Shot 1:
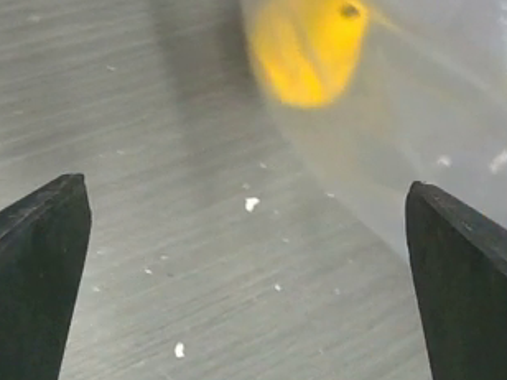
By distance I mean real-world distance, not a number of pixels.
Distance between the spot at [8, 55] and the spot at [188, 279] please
approximately 7.1 inches

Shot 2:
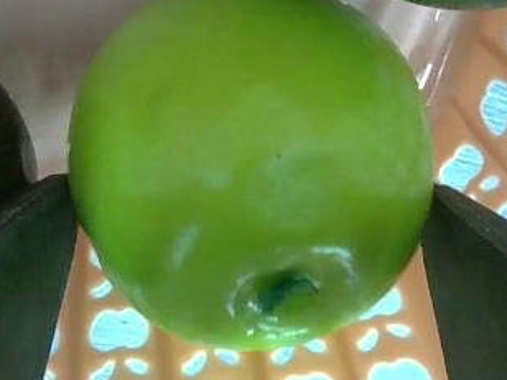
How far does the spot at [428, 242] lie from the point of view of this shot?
approximately 5.7 inches

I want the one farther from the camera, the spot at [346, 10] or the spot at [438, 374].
the spot at [438, 374]

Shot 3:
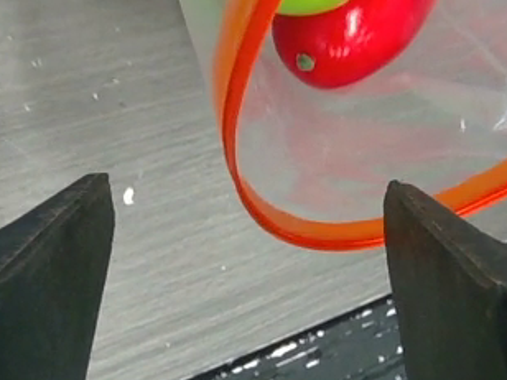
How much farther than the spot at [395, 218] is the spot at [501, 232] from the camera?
approximately 13.2 inches

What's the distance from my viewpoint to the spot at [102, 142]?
approximately 13.3 inches

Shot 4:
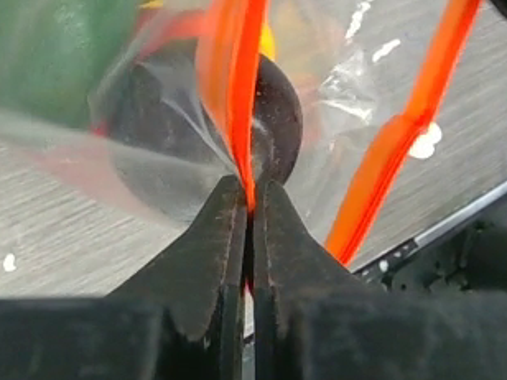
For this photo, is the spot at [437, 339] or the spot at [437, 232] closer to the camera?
the spot at [437, 339]

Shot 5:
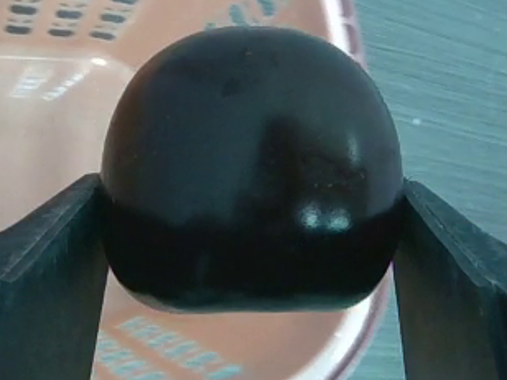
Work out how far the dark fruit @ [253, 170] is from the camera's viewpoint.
approximately 4.6 inches

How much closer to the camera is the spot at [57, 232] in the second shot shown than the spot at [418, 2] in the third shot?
4.1 inches

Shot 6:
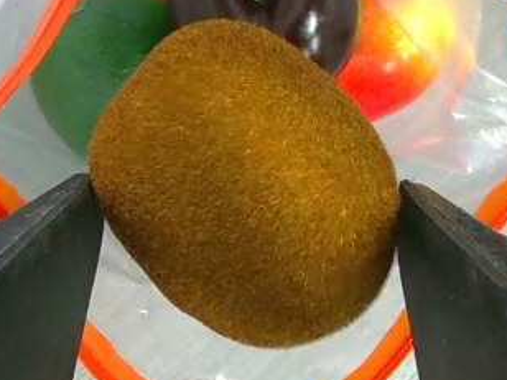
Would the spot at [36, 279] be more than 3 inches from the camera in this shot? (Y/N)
Y

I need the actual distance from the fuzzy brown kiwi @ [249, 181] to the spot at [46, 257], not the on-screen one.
approximately 1.5 inches

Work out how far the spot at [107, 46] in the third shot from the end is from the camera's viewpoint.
approximately 13.7 inches

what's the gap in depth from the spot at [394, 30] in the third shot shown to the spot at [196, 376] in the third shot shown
approximately 6.0 inches

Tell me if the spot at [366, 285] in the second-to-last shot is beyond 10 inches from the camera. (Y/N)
N

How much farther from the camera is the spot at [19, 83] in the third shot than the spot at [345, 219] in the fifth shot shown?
7.7 inches

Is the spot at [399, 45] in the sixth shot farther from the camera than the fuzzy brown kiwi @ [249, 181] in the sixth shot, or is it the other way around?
the spot at [399, 45] in the sixth shot

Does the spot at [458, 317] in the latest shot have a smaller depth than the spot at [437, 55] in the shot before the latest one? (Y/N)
Y

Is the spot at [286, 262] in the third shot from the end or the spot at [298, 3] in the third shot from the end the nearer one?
the spot at [286, 262] in the third shot from the end

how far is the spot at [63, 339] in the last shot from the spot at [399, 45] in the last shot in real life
approximately 6.8 inches

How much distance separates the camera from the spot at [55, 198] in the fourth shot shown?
approximately 14.7 inches

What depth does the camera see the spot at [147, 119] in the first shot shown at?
approximately 16.2 inches

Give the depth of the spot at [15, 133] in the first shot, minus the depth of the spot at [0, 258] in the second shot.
10.7 inches

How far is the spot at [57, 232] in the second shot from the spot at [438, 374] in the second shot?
approximately 3.8 inches

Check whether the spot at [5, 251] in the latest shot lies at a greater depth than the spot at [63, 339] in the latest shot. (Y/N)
N

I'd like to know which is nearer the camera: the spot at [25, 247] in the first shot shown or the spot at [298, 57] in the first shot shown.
the spot at [25, 247] in the first shot shown

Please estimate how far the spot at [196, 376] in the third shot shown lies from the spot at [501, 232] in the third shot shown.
approximately 9.5 inches

